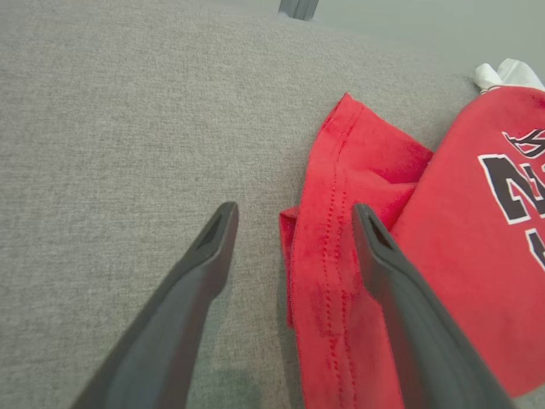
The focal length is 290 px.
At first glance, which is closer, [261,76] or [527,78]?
[261,76]

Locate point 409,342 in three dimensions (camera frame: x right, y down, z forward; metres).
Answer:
(0.030, 0.030, 0.061)

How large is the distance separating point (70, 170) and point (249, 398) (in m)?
0.126

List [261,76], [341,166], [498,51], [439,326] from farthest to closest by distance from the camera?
[498,51], [261,76], [341,166], [439,326]

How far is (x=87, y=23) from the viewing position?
193 millimetres

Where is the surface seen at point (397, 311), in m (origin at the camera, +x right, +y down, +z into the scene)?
(0.030, 0.026, 0.067)

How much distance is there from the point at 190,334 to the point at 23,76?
177 mm

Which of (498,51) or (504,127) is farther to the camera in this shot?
(498,51)

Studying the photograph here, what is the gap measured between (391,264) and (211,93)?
0.506ft

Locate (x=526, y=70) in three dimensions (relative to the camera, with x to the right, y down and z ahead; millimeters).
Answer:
(278, -147, 286)

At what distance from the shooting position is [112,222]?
12.7 cm

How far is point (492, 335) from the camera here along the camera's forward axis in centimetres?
11.7

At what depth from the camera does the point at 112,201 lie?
13.2 cm

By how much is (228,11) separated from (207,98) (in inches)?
5.18

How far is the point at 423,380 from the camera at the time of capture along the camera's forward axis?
0.054 metres

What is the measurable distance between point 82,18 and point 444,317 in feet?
0.874

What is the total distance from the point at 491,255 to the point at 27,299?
19.9 centimetres

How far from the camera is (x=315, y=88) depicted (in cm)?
21.3

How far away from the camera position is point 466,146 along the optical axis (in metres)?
0.160

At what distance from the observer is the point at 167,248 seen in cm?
12.8

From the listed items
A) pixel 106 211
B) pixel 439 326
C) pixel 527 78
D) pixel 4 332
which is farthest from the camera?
pixel 527 78

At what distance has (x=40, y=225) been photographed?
0.120 m

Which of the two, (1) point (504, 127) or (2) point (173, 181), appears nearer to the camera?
(2) point (173, 181)
